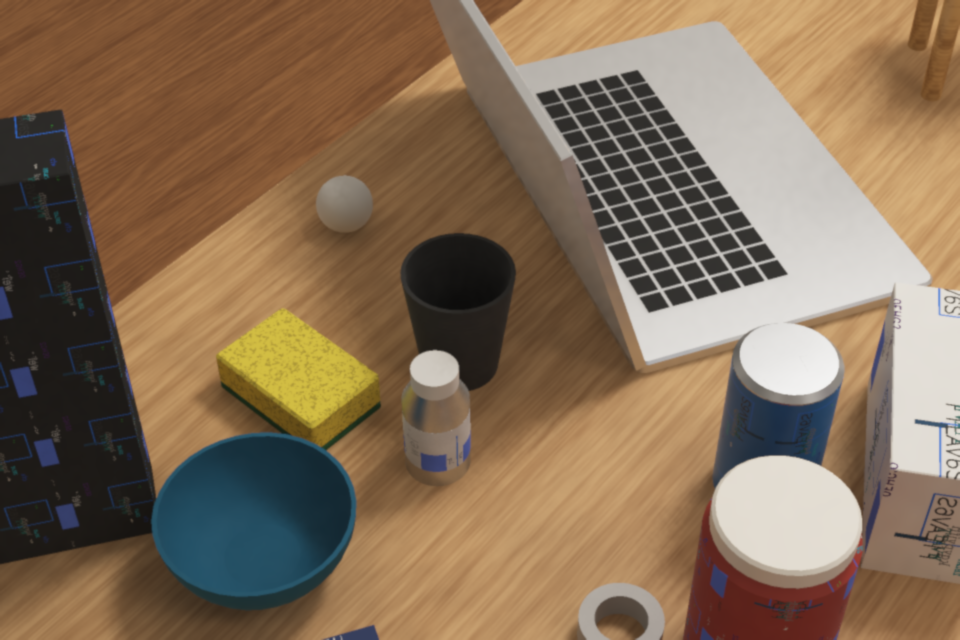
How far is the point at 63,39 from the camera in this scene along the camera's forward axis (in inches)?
115.64

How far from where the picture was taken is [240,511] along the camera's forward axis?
97.5 centimetres

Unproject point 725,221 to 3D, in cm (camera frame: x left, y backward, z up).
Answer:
(-18.5, -115.7, 7.4)

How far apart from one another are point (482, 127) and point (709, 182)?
0.195m

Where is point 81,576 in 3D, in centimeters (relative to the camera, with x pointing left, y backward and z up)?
(24.7, -95.0, -15.9)

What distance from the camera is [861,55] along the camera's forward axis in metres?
1.322

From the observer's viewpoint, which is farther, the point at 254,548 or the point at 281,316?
the point at 281,316

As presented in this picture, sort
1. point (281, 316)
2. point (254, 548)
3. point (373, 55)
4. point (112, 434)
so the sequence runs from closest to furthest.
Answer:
point (112, 434) < point (254, 548) < point (281, 316) < point (373, 55)

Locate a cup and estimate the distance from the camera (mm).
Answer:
(460,286), 1060 mm

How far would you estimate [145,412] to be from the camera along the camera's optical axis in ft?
3.422

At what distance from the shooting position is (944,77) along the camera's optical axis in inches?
49.69

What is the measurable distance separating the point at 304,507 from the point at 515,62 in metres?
0.505

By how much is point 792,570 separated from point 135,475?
1.309 ft

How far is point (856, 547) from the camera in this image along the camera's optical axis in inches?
31.20

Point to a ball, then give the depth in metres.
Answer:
[344,204], 1.137 metres

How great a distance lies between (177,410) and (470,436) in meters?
0.201

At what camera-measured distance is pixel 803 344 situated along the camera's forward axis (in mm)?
917

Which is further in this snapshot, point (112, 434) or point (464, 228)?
point (464, 228)

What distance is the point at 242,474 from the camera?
0.975 meters
